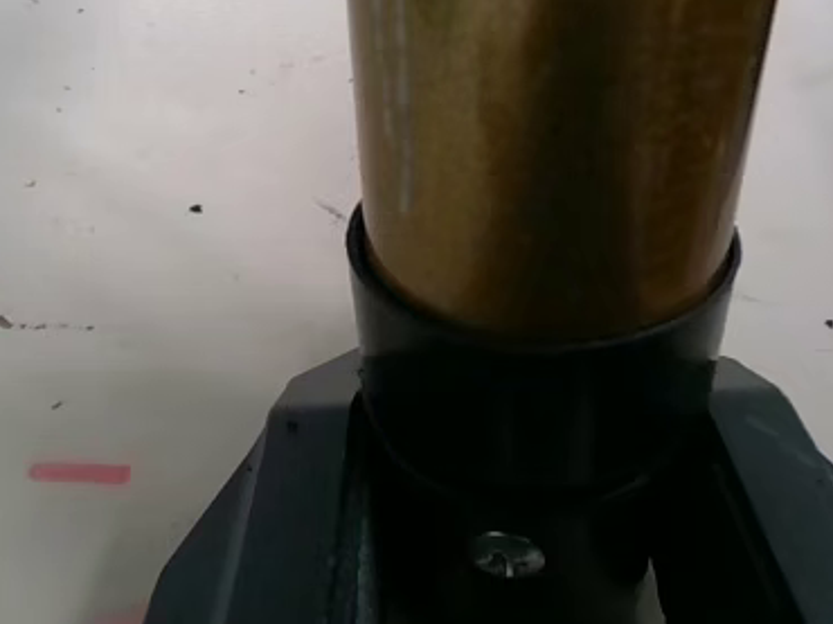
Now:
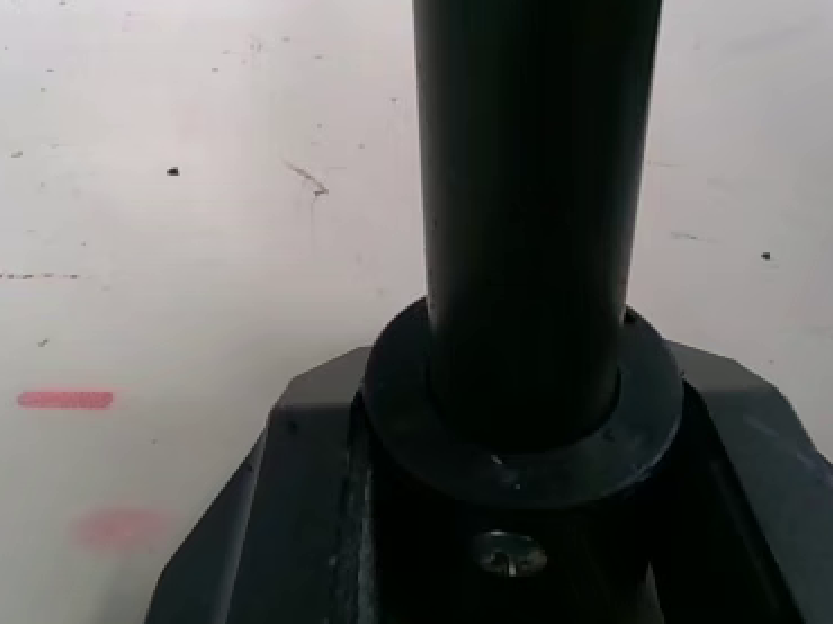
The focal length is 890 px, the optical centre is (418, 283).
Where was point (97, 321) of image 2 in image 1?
[114, 381]
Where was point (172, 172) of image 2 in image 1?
[194, 209]
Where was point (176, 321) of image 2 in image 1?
[199, 383]
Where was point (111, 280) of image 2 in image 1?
[129, 334]
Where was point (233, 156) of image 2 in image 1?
[260, 193]
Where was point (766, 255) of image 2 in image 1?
[830, 322]
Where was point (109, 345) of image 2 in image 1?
[126, 410]
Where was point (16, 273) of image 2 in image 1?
[28, 323]
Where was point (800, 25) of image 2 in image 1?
out of view
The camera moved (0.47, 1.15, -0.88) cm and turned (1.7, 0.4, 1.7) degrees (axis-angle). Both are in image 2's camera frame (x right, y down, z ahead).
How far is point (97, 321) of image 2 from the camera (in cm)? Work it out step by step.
Match in image 1: (114, 381)
Lens distortion: small
Corrected for the turn = (114, 381) rotated by (-1.7, -0.4, -1.7) degrees = (109, 417)
Disparity in y = 417 - 321 = 96 px
Pixels from centre = 417 - 283 = 134 px
Depth = (focal length × move down - pixels from centre × move ahead) / disparity = (890 × 1.15 - 134 × (-0.88)) / 96 = (1023.5 - (-117.92)) / 96 = 1141.42 / 96 = 11.9 cm
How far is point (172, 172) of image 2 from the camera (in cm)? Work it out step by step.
Match in image 1: (194, 209)
Lens distortion: small
Corrected for the turn = (194, 209) rotated by (-1.7, -0.4, -1.7) degrees = (186, 242)
Disparity in y = 242 - 172 = 70 px
Pixels from centre = 242 - 283 = -41 px
Depth = (focal length × move down - pixels from centre × move ahead) / disparity = (890 × 1.15 - (-41) × (-0.88)) / 70 = (1023.5 - 36.08) / 70 = 987.42 / 70 = 14.1 cm
